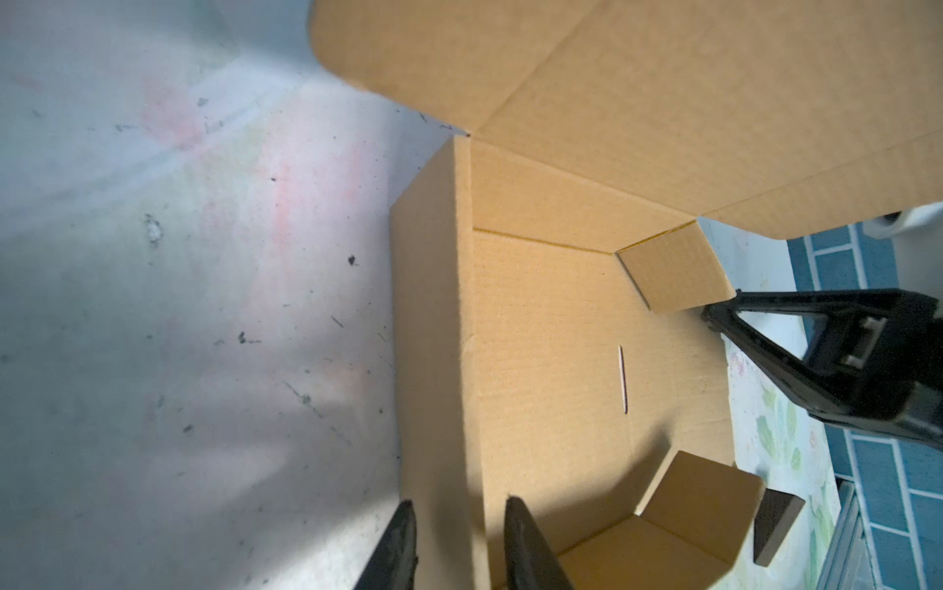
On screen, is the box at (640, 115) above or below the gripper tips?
above
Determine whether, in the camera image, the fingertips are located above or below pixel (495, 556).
above
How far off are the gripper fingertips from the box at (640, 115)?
4.1 in
